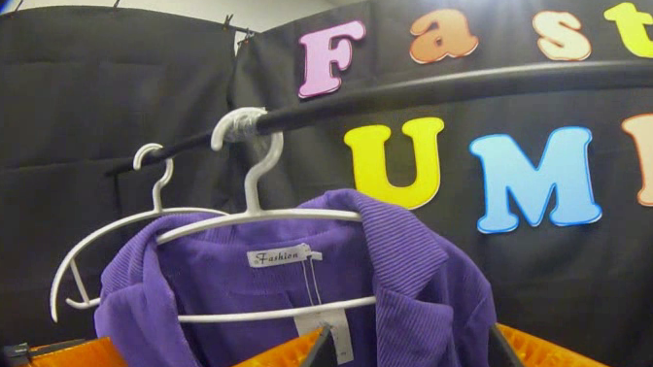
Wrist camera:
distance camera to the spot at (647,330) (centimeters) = 43.5
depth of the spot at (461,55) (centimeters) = 84.1
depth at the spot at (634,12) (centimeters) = 48.3
